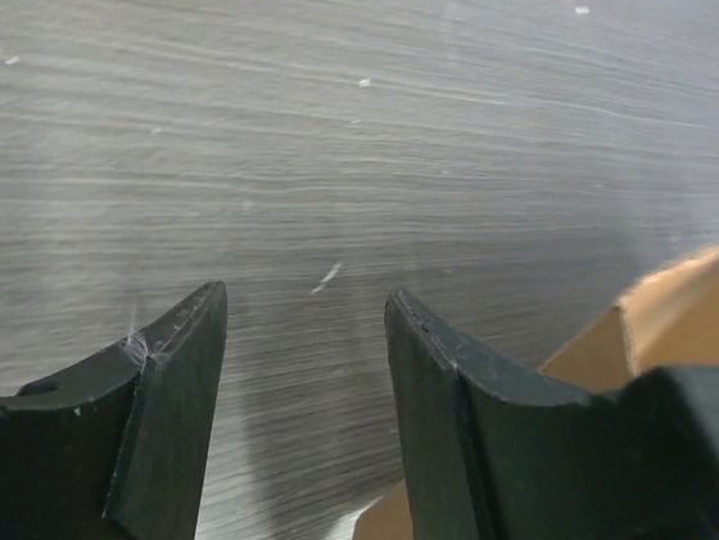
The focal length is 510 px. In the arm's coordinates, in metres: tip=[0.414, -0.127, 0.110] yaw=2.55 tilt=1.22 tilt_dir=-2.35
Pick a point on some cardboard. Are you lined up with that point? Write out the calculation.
Cardboard: at (663, 320)
Spot straight below the gripper: (206, 323)
Error right in the image: about 0.125 m
Error up in the image: about -0.005 m
Image right, in the arm's axes = (cos(yaw), sin(yaw)) = (cos(2.55), sin(2.55)) = (-0.830, 0.558)
Image up, in the arm's axes = (-sin(yaw), cos(yaw)) = (-0.558, -0.830)
Move = error right * image right + error up * image up = 0.125 * (-0.830, 0.558) + (-0.005) * (-0.558, -0.830) = (-0.101, 0.074) m
Target = tip + move = (0.414, -0.127) + (-0.101, 0.074) = (0.313, -0.053) m
Length of the move = sqrt((-0.101)^2 + 0.074^2) = 0.125 m
Lined up (within 0.02 m)? 0.125 >= 0.02, so no
